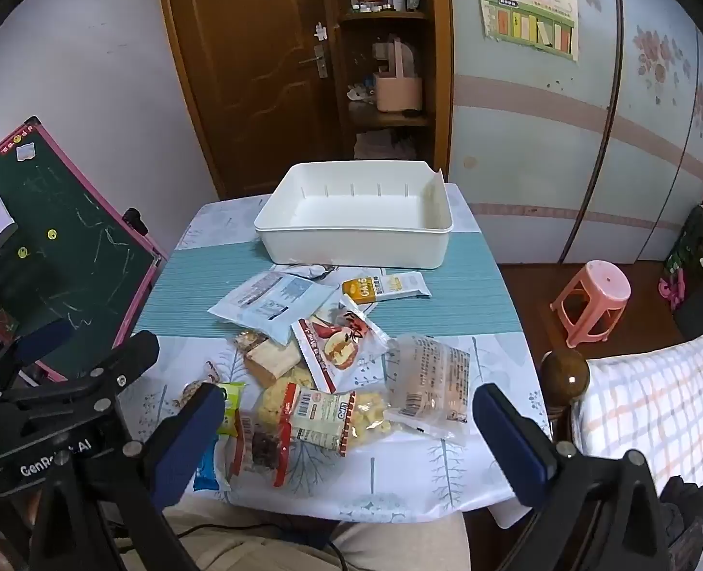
[request] What distance separates the point at (119, 341) from the camera?
[A] 123.5 centimetres
[B] 59.6 centimetres
[C] 28.8 centimetres
[D] 13.9 centimetres
[reply] B
[request] From this vantage point, how far off is the point at (340, 77)?
[A] 239.8 centimetres
[B] 33.3 centimetres
[C] 64.3 centimetres
[D] 124.2 centimetres
[reply] D
[request] Depth to the point at (265, 470), please.
[A] 27.7 centimetres
[B] 14.7 centimetres
[reply] A
[request] Where along the depth axis is the point at (175, 172), counting from the camera?
[A] 59.1 centimetres
[B] 128.6 centimetres
[C] 279.6 centimetres
[reply] B
[request] Order the point at (557, 160) and the point at (348, 309) by distance to the camera: which is closest?
[A] the point at (557, 160)
[B] the point at (348, 309)
[reply] B
[request] Checking: how far is the point at (205, 299) from my camera right now?
[A] 22.2 centimetres
[B] 47.1 centimetres
[reply] B
